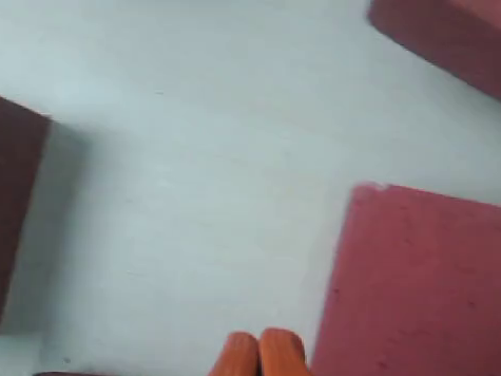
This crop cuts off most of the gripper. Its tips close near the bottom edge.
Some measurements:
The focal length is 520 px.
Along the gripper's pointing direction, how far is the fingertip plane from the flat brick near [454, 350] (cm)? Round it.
approximately 8 cm

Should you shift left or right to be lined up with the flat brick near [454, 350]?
right

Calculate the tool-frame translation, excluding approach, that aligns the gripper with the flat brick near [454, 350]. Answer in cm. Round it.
8 cm to the right / 5 cm down

